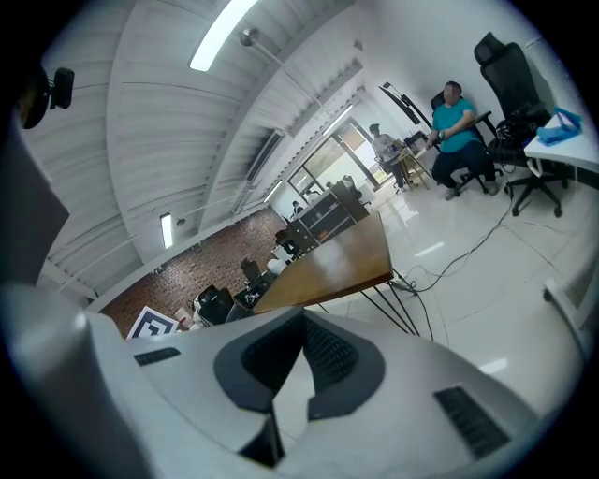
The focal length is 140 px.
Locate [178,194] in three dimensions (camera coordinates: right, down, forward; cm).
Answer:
(-208.6, -73.3, 189.7)

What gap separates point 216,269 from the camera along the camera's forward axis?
10.297 feet

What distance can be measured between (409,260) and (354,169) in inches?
148.96

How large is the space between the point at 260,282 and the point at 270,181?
3.504m

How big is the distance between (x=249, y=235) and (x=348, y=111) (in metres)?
4.799

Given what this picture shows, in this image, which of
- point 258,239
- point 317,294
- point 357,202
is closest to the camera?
point 317,294

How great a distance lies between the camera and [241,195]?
3.625 m

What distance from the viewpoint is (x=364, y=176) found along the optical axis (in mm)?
3951

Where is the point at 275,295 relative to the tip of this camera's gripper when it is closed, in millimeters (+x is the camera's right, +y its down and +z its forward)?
(-148, 299, 707)

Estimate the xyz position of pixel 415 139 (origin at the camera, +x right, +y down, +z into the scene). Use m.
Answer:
(2.284, -1.956, 2.031)

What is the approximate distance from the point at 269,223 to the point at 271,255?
1.329 m

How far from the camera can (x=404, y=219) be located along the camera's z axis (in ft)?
5.447

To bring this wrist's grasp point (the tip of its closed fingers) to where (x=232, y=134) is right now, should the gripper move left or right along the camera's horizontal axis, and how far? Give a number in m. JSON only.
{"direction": "left", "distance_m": 0.966}

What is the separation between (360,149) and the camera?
3.663 metres

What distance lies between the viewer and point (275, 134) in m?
2.229

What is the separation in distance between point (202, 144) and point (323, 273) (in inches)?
90.58

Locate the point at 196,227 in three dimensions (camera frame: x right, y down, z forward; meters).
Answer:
(-2.711, -0.243, 3.151)

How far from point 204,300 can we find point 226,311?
318mm

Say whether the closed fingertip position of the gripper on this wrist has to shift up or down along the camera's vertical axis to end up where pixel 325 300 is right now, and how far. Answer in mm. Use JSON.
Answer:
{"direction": "down", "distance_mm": 161}

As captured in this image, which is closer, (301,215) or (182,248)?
(301,215)

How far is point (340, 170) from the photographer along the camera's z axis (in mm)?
4193

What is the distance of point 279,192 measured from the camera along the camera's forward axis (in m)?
4.948

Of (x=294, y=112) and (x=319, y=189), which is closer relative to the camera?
(x=294, y=112)

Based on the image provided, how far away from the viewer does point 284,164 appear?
13.701 feet

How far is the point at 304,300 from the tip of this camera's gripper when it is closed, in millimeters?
446

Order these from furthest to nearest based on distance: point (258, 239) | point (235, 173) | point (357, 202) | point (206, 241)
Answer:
point (258, 239) > point (206, 241) > point (235, 173) > point (357, 202)

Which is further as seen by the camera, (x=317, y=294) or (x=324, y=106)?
(x=324, y=106)
